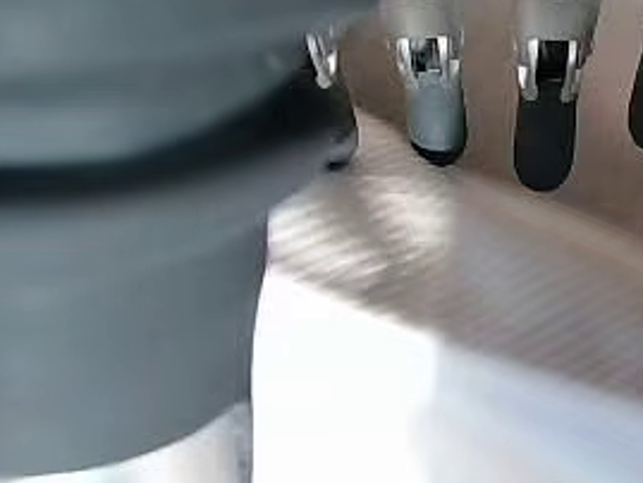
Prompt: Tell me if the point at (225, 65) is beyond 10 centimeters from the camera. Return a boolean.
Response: false

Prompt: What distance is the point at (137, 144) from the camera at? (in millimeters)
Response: It's 71 millimeters away.

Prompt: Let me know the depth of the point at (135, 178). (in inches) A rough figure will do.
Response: I'd say 3 inches.

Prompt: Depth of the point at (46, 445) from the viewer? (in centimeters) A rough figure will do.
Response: I'd say 9 centimeters.

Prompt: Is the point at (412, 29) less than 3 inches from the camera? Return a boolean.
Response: false

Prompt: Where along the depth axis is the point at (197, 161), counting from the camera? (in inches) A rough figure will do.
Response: Roughly 3 inches.

